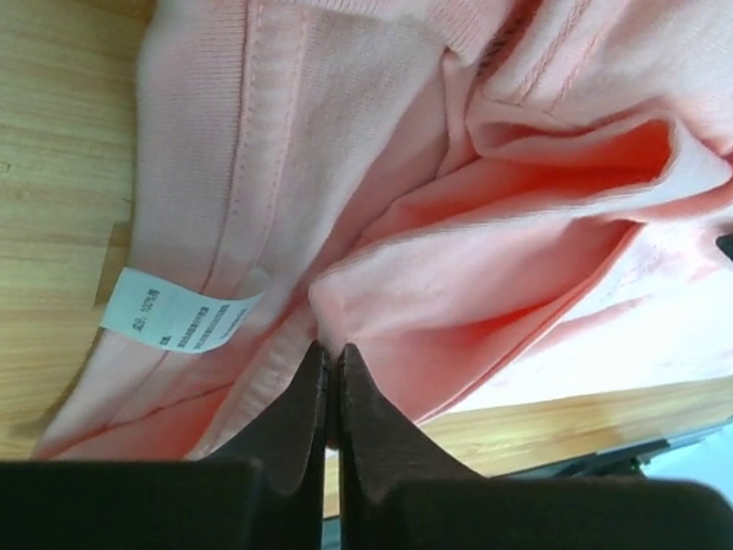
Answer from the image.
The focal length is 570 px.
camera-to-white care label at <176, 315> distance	12.6 centimetres
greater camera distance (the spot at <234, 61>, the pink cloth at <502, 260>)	The pink cloth at <502, 260>
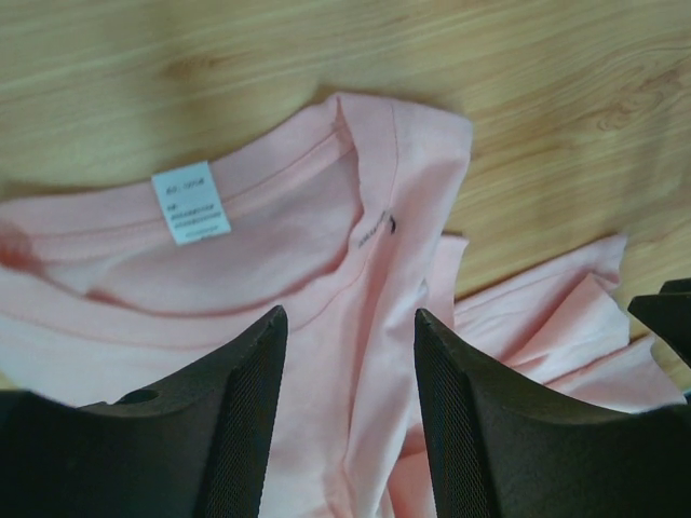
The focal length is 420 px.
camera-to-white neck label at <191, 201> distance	19.0 centimetres
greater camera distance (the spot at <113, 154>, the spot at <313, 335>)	The spot at <313, 335>
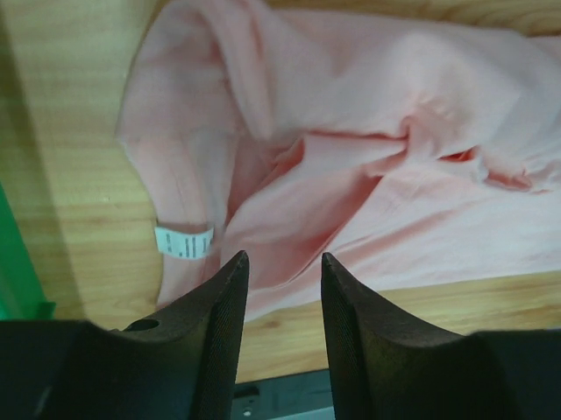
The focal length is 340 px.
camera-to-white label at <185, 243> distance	20.6 centimetres
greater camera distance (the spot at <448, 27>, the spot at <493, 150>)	The spot at <493, 150>
